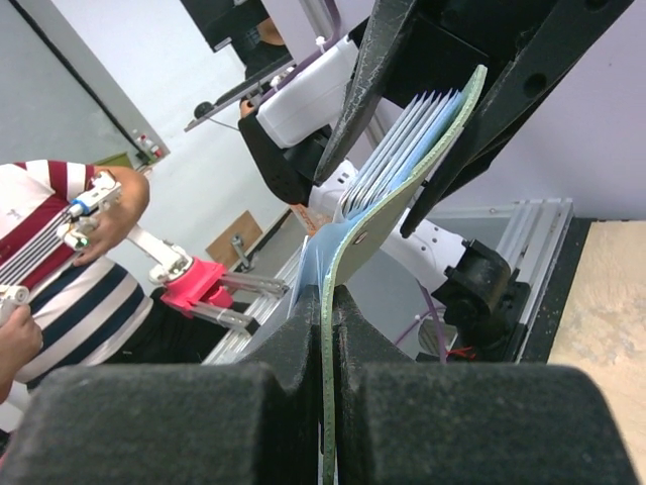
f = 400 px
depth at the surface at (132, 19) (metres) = 2.372
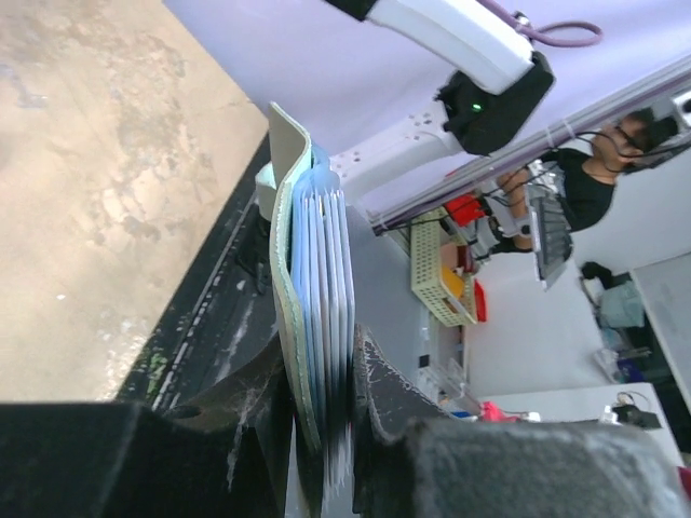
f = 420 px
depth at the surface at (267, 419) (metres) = 0.071
